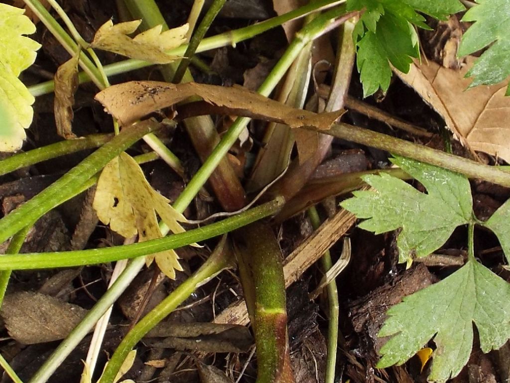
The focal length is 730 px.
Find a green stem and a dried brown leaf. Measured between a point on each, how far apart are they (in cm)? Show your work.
Green stem: pixel (263, 90), depth ≈ 24.2 cm
Dried brown leaf: pixel (226, 97), depth ≈ 21.9 cm
Difference in the image plane ≈ 1.3 cm
Depth difference = 24.2 - 21.9 = 2.3 cm
Total distance = √(difference in the image plane² + depth difference²) = √(1.3² + 2.3²) = 2.6 cm
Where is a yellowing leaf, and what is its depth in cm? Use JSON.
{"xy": [135, 207], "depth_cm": 22.5}
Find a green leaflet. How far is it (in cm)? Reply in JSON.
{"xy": [414, 207], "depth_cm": 24.2}
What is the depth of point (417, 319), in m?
0.241
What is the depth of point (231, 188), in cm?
25.0
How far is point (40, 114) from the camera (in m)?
0.249
